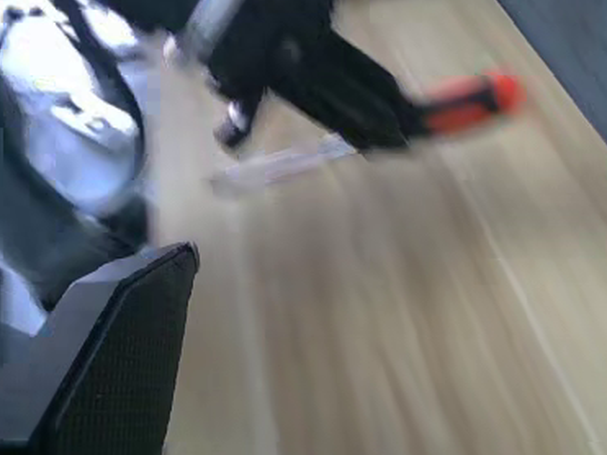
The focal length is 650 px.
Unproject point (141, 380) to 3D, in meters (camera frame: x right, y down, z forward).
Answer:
(-0.020, 0.019, 0.083)

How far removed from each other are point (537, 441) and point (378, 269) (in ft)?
0.37

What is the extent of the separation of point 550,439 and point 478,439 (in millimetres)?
31

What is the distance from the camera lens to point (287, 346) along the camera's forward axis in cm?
32.0

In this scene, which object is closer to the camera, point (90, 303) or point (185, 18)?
point (90, 303)

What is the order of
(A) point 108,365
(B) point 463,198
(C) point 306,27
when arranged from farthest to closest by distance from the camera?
1. (B) point 463,198
2. (C) point 306,27
3. (A) point 108,365

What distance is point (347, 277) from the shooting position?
0.34 meters

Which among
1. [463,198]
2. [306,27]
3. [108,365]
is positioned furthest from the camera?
[463,198]

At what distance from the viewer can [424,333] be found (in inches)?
12.31

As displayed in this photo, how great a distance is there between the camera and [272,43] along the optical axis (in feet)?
0.87

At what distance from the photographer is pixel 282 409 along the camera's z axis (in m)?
0.30

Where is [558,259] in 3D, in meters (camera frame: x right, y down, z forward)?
(0.133, 0.017, 0.327)

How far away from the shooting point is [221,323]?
334mm

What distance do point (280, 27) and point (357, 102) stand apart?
0.202ft

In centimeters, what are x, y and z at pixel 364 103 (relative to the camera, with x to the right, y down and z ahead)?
(3.0, -6.0, 31.0)

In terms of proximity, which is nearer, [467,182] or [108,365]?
[108,365]

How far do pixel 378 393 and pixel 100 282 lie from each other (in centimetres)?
23.2

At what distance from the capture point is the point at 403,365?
30.4 centimetres

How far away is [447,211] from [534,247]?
0.167ft

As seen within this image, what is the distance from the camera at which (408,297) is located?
12.84 inches

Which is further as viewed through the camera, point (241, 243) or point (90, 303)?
point (241, 243)

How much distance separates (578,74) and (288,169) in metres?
0.20

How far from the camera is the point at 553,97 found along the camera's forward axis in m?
0.41
